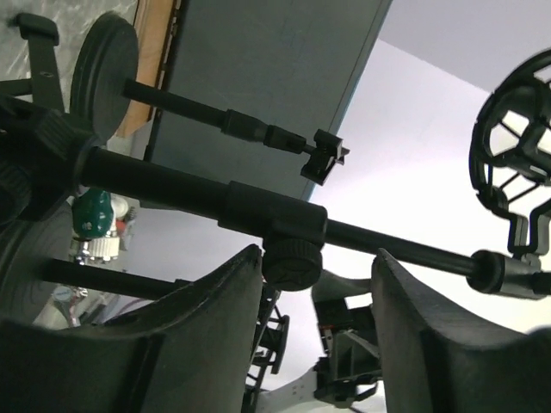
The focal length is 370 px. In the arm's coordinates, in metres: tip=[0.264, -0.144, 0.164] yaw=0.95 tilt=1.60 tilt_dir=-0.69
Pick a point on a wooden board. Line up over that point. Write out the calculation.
Wooden board: at (154, 23)
Where the gripper would land: (258, 239)
Error right in the picture ≈ -0.151 m
Error up in the picture ≈ -0.320 m (as if seen from straight overhead; perspective puts the point's pixel above the landing spot)
Picture right, in the arm's axes = (cos(yaw), sin(yaw)) = (cos(0.95), sin(0.95)) = (0.582, 0.813)
Picture up, in the arm's axes = (-sin(yaw), cos(yaw)) = (-0.813, 0.582)
Move = error right × picture right + error up × picture up = -0.151 × (0.582, 0.813) + (-0.320) × (-0.813, 0.582) = (0.172, -0.309) m
Target = tip + move = (0.264, -0.144) + (0.172, -0.309) = (0.436, -0.453) m
Distance to move = √(0.172² + (-0.309)²) = 0.354 m
Lined up to begin with (within 0.02 m)? 0.354 ≥ 0.02, so no
